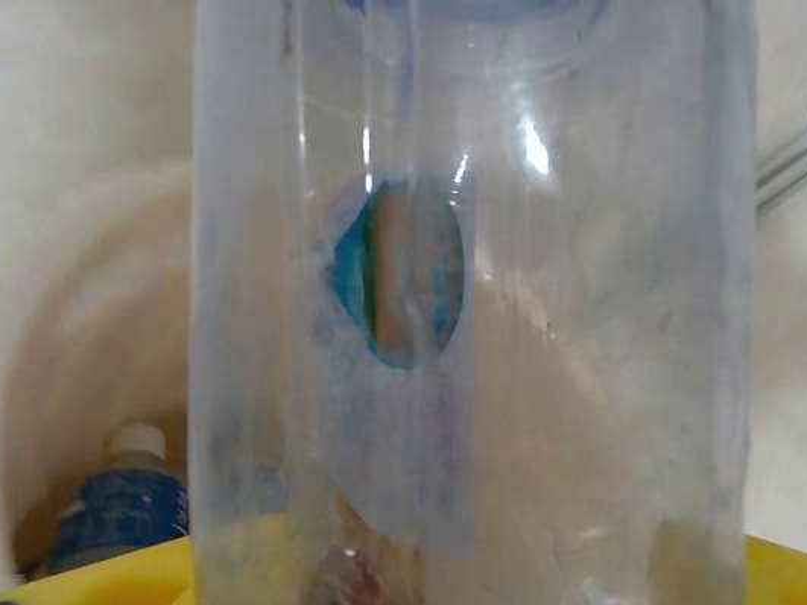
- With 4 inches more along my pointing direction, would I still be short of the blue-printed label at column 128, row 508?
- yes
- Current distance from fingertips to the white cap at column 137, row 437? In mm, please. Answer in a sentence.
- Right now, the white cap at column 137, row 437 is 314 millimeters from the gripper tips.
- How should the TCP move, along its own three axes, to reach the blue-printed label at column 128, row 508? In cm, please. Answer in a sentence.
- Go 18.3 centimeters to the left, 14.5 centimeters down and 15.9 centimeters forward.
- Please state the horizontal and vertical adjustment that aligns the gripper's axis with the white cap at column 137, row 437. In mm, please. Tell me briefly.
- Go 198 millimeters to the left and 133 millimeters down.
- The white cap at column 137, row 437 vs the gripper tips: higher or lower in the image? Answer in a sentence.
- The white cap at column 137, row 437 is higher in the image.
